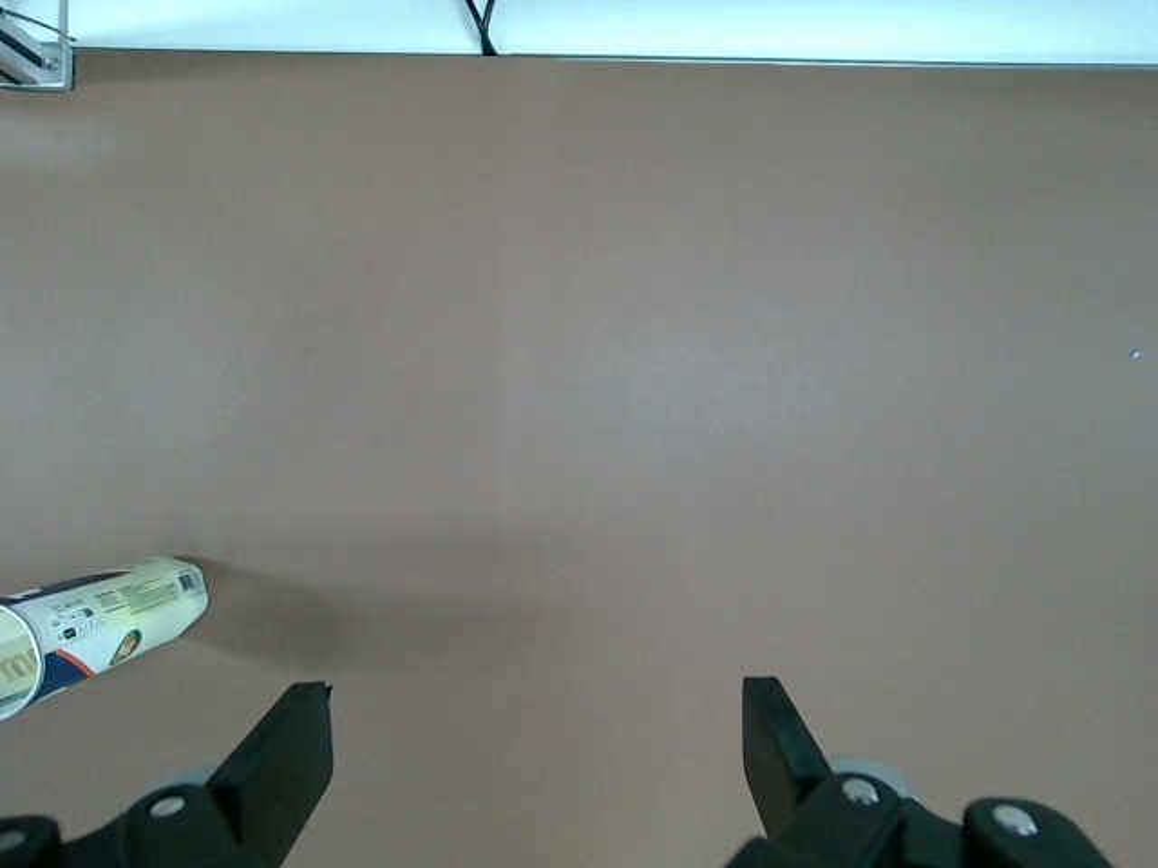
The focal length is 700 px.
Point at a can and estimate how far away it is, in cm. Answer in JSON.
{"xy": [66, 632], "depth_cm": 48.4}
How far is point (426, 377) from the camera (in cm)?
64.0
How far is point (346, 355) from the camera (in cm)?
64.1
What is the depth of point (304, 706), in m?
0.135
